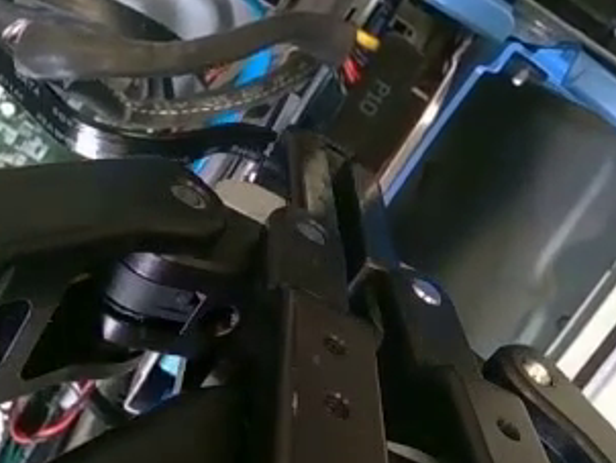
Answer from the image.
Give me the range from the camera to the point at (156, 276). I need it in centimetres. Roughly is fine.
Approx. 11cm
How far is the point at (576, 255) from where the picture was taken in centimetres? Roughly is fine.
Approx. 18cm
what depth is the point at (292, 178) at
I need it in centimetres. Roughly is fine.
Approx. 14cm
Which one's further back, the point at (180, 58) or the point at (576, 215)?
The point at (576, 215)
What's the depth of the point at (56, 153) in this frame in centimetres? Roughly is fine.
Approx. 29cm
